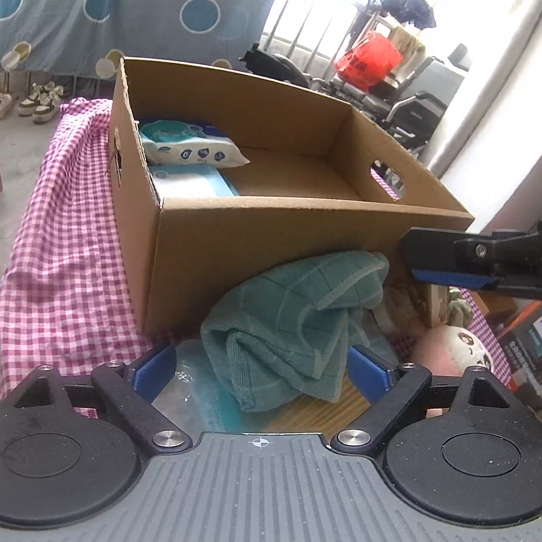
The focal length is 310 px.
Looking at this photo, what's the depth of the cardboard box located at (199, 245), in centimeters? 14.9 centimeters
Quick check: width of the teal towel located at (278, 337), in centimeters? 8.1 centimeters
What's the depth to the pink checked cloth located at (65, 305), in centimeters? 18.8 centimeters
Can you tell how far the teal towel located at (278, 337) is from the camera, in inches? 7.0 inches
